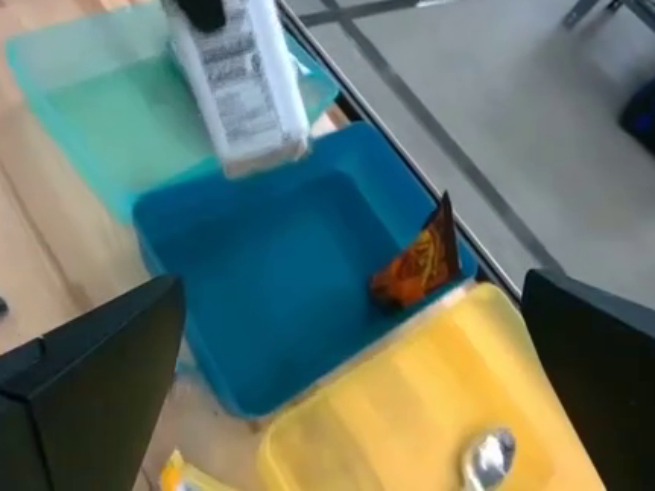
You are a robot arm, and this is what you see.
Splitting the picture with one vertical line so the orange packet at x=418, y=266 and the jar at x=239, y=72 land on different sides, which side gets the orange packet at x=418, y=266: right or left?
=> Right
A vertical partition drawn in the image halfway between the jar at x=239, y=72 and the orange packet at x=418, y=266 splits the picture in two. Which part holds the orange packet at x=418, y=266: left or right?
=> Right
